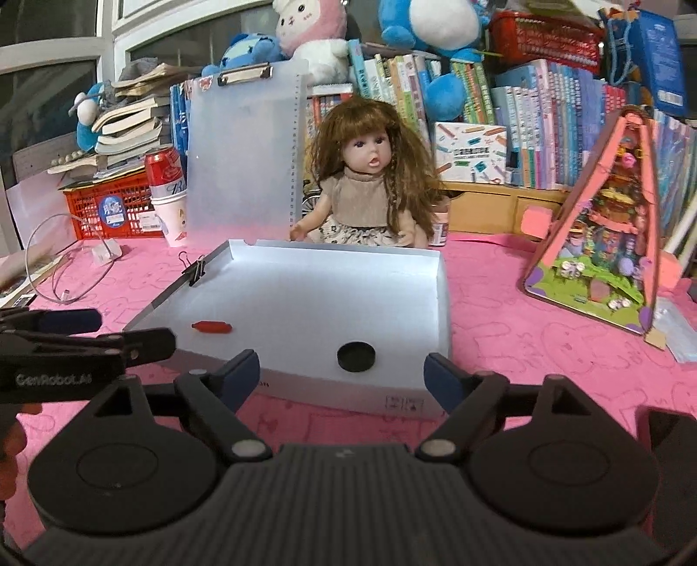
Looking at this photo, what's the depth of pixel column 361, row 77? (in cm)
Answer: 46.6
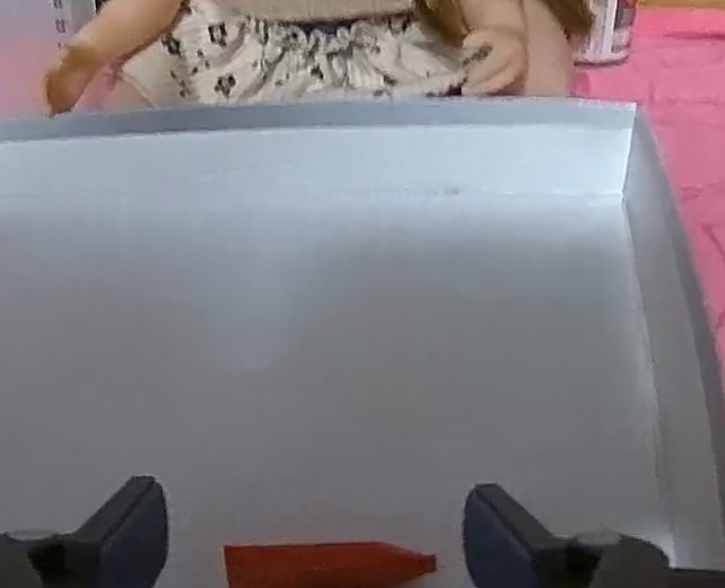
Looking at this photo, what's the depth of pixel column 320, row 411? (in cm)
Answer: 21.4
